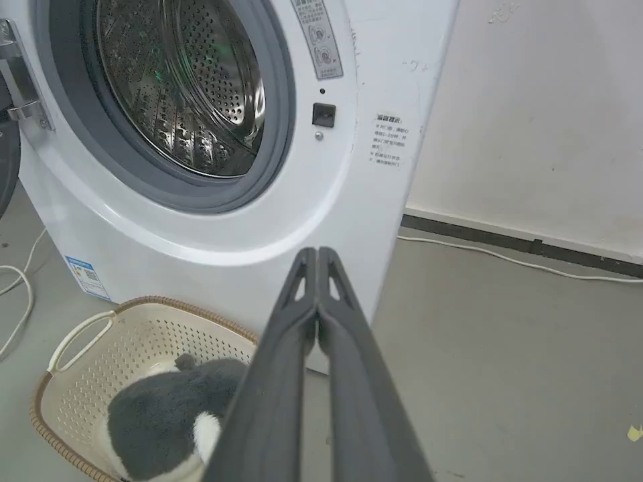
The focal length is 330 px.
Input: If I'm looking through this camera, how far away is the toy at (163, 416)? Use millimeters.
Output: Approximately 431 mm
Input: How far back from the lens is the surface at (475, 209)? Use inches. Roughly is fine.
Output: Approximately 35 in
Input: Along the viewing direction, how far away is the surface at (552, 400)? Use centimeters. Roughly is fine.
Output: Approximately 61 cm
